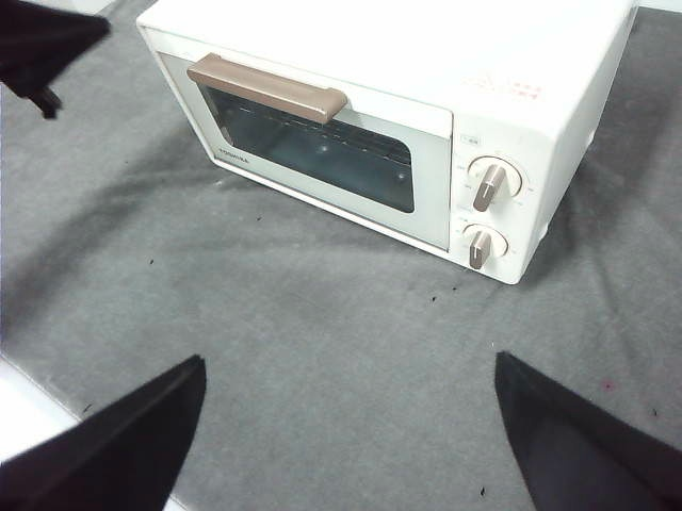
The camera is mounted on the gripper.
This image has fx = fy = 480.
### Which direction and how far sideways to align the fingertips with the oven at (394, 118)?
About 1.2 inches right, I think.

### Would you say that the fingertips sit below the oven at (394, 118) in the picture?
Yes.

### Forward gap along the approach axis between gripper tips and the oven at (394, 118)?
9.6 inches from the fingertips.

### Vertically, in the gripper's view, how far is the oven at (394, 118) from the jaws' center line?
Nudge it 1.5 inches up.

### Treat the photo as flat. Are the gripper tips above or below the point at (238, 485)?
In the photo, the gripper tips are above the point at (238, 485).

